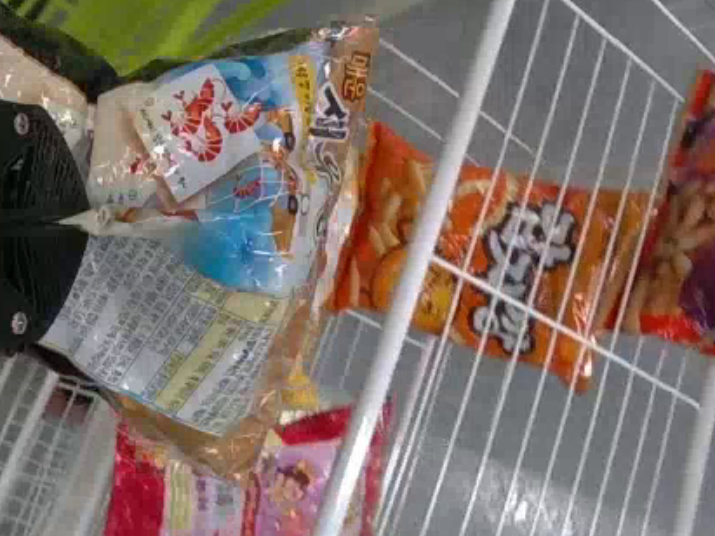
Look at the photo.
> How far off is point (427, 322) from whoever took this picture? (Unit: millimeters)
Looks like 574 millimeters.
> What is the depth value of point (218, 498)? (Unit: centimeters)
Approximately 49.5 centimeters.
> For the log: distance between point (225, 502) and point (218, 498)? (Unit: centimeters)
Around 0.6 centimeters, point to point.
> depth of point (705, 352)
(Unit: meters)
Around 0.389 meters.
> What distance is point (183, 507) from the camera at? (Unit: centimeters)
I'd estimate 47.8 centimeters.
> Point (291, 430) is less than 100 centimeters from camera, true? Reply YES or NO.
YES
